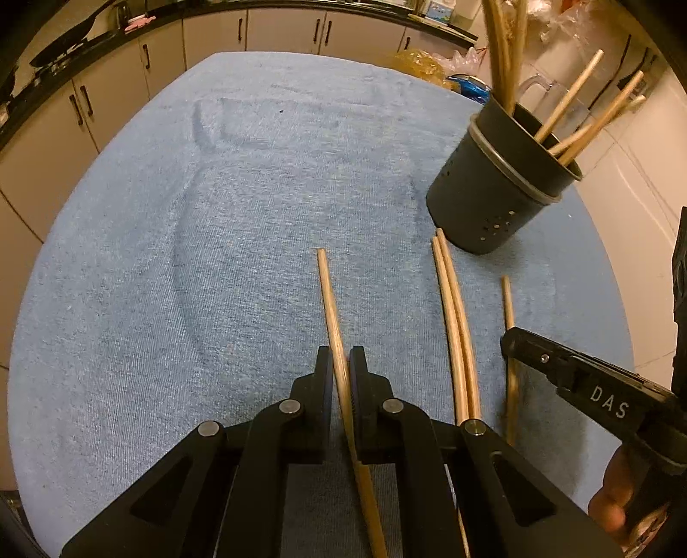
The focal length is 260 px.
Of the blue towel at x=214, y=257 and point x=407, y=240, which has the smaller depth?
The blue towel at x=214, y=257 is nearer the lens.
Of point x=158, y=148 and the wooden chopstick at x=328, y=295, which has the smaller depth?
The wooden chopstick at x=328, y=295 is nearer the lens.
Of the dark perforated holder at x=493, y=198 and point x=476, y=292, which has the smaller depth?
The dark perforated holder at x=493, y=198 is nearer the lens.
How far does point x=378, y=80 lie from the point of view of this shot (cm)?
It's about 30.1 centimeters away.
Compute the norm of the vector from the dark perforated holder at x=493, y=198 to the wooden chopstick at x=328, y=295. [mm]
Roughly 117 millimeters in a straight line.
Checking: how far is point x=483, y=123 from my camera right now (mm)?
The camera is 117 millimeters from point x=483, y=123.
